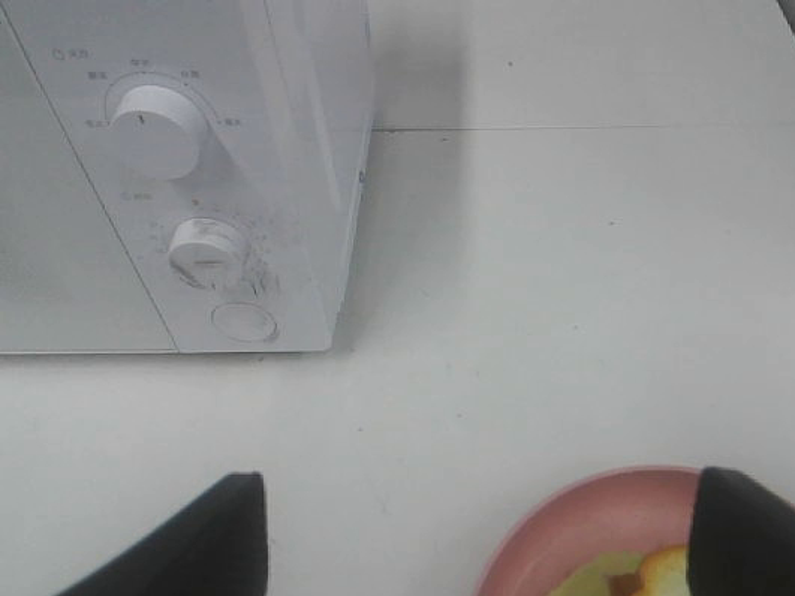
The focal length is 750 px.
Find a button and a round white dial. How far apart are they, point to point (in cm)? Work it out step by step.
Button: at (244, 322), depth ≈ 43.5 cm
Round white dial: at (157, 128), depth ≈ 31.3 cm
Gap across the image ≈ 8.0 cm
Depth gap = 43.5 − 31.3 = 12.2 cm
Straight-line distance = √(gap across the image² + depth gap²) = √(8.0² + 12.2²) = 14.6 cm
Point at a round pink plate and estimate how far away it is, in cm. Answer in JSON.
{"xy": [637, 509], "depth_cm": 38.9}
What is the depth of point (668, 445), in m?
0.432
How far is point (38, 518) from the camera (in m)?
0.408
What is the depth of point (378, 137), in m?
0.622
